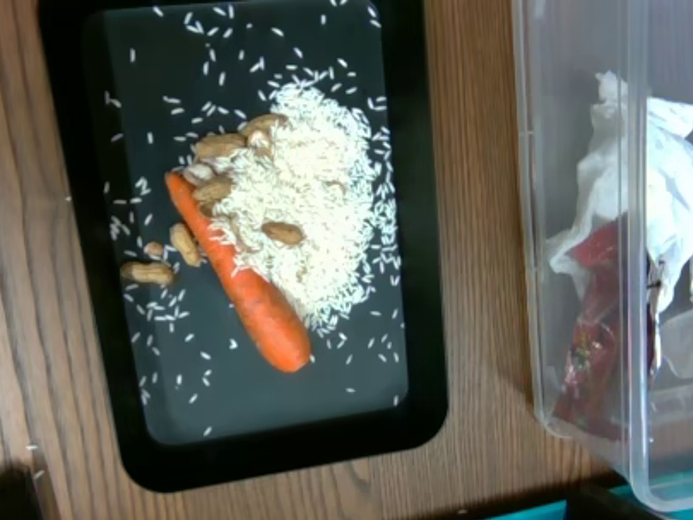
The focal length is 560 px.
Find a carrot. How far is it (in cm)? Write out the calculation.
Pixel: (274, 327)
Endpoints: (171, 173), (300, 367)
Apparent span = sqrt((300 - 171)^2 + (367 - 173)^2) = 233 px
True span: about 12.8 cm
Distance from the camera = focal length * true span / apparent span = 560 * 12.8 / 233 = 30.8 cm
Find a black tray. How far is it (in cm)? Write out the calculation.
Pixel: (271, 421)
Endpoints: (82, 247), (436, 223)
Apparent span = sqrt((436 - 82)^2 + (247 - 223)^2) = 355 px
True span: about 20.5 cm
Distance from the camera = focal length * true span / apparent span = 560 * 20.5 / 355 = 32.3 cm
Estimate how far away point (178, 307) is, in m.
0.321
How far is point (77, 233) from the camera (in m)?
0.301
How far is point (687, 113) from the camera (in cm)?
32.4
